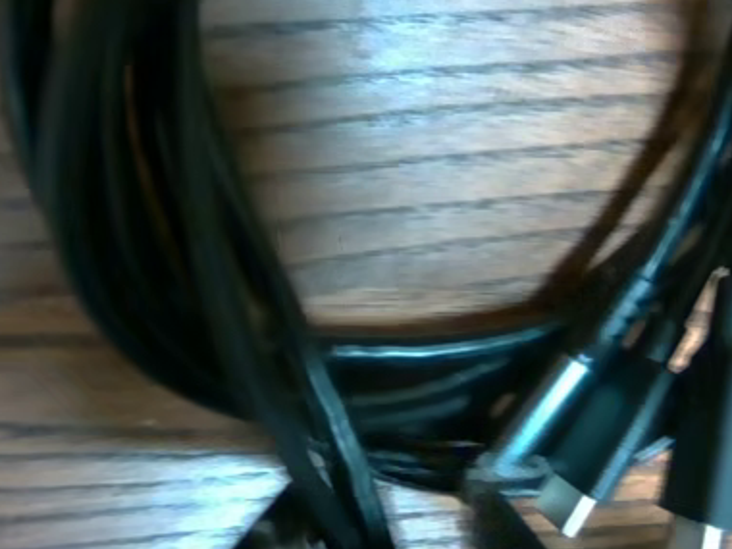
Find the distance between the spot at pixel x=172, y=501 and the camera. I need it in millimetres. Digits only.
105
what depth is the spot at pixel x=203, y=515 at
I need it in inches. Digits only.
4.2
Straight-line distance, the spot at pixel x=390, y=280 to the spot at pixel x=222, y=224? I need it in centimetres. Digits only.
2.9
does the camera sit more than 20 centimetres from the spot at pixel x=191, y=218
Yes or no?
no
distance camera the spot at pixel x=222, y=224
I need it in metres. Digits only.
0.085
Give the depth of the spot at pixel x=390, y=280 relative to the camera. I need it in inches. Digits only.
4.0
